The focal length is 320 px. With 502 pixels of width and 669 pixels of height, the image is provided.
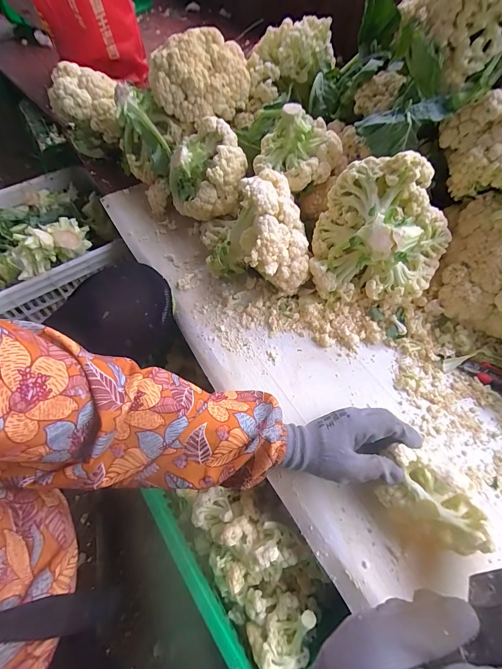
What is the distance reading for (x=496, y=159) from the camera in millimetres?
429

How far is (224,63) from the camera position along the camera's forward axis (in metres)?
0.593

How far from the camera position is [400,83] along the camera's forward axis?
54.6 cm

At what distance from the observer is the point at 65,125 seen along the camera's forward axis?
86.5 cm

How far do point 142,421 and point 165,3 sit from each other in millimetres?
1895

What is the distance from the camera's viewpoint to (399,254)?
1.386 ft

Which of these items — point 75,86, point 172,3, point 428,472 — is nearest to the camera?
point 428,472

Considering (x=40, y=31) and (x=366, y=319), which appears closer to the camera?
(x=366, y=319)

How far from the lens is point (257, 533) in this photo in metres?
0.426

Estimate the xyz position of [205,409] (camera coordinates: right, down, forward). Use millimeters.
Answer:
(-49, 81, 344)

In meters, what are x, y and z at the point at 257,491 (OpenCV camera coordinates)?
(0.009, 0.226, 0.458)

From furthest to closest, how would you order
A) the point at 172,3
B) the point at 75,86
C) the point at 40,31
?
1. the point at 172,3
2. the point at 40,31
3. the point at 75,86

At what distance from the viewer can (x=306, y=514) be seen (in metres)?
0.381

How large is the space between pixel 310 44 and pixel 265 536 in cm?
83.4

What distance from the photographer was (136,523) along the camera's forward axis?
667 mm

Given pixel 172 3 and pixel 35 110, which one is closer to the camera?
pixel 35 110

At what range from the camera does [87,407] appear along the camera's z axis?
0.915 feet

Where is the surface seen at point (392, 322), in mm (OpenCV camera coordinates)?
(222, -19, 498)

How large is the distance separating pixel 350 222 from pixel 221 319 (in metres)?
0.251

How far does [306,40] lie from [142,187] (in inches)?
16.69

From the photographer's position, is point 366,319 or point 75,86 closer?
point 366,319

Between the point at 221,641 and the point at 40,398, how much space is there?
13.46 inches

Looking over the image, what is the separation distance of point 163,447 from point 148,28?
181.1 centimetres
